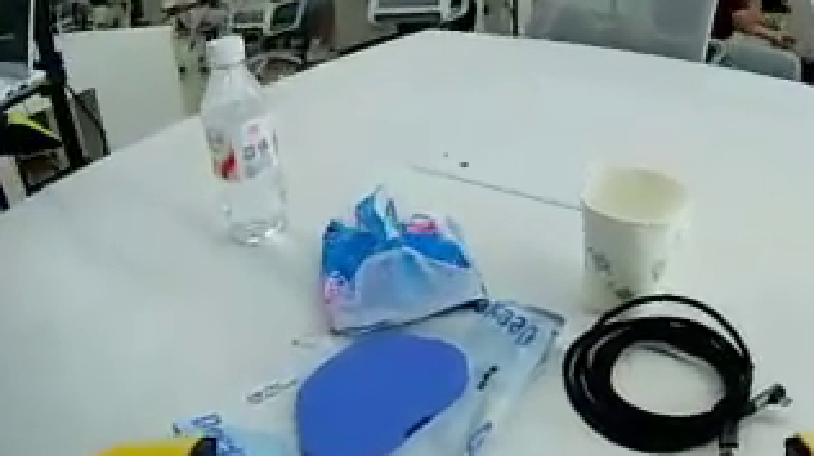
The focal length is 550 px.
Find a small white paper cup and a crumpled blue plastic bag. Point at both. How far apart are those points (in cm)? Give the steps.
Small white paper cup: at (632, 228), depth ~ 32.8 cm
Crumpled blue plastic bag: at (395, 261), depth ~ 33.7 cm
Gap across the image ~ 14.9 cm
Depth gap = 33.7 - 32.8 = 0.9 cm
Total distance = sqrt(gap across the image**2 + depth gap**2) = sqrt(14.9**2 + 0.9**2) = 14.9 cm
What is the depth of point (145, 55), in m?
1.90
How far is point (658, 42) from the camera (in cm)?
108.3
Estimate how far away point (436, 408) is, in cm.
29.3
